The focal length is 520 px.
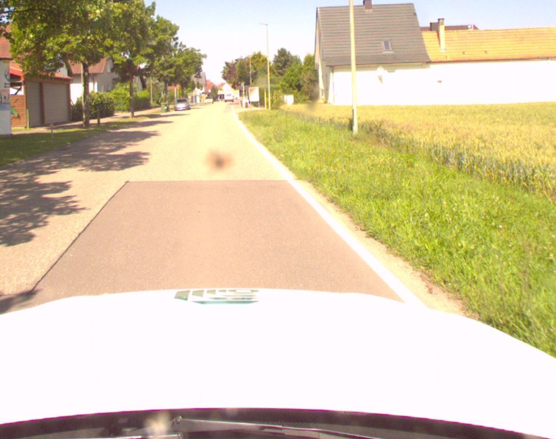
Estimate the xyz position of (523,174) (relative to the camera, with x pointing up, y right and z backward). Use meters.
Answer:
(0.71, 3.56, -8.26)

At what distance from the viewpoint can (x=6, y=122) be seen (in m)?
19.8

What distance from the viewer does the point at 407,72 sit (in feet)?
155

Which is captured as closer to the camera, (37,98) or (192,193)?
(192,193)

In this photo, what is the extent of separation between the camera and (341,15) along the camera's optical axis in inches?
1917

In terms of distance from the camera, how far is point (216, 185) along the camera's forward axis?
8.81 metres

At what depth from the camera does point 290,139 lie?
1506 cm

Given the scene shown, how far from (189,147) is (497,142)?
8.33 meters

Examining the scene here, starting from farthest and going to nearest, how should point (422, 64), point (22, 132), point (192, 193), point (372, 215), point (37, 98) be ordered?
1. point (422, 64)
2. point (37, 98)
3. point (22, 132)
4. point (192, 193)
5. point (372, 215)

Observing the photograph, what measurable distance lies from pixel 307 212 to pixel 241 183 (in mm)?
2244

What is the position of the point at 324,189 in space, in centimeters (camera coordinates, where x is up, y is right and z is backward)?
(48, 68, -825)

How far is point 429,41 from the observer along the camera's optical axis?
1901 inches

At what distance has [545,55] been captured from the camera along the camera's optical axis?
157 ft

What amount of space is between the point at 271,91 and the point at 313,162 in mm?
48784

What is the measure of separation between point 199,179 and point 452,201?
4304mm

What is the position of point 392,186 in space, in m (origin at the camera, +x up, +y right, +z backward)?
(0.49, 1.54, -7.54)

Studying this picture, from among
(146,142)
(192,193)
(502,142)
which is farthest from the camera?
(146,142)

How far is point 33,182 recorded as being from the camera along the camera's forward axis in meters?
9.40

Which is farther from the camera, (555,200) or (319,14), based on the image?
(319,14)

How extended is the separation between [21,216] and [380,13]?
48344 mm

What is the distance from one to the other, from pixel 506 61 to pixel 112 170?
46.0m

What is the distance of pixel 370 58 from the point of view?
1854 inches

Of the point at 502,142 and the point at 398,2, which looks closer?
the point at 502,142
